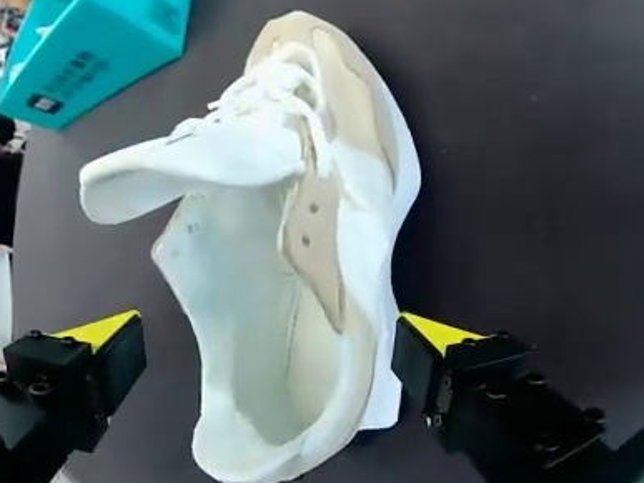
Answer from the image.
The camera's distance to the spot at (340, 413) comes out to 5.6 in.
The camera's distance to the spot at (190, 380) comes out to 11.3 in.
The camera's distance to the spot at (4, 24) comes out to 83.8 in.
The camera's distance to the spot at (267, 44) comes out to 7.6 in.
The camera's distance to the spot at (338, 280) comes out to 5.3 in.
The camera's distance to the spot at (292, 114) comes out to 5.4 in.
